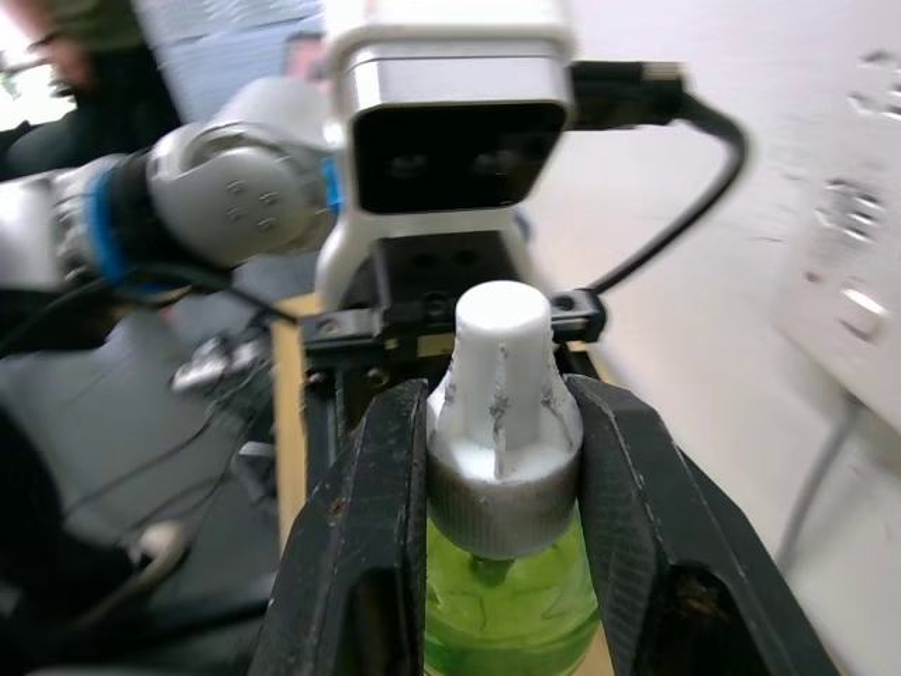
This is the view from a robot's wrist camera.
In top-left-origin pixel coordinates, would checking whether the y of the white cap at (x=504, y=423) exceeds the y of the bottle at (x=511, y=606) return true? no
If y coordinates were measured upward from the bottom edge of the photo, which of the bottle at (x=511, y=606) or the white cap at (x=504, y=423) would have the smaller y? the bottle
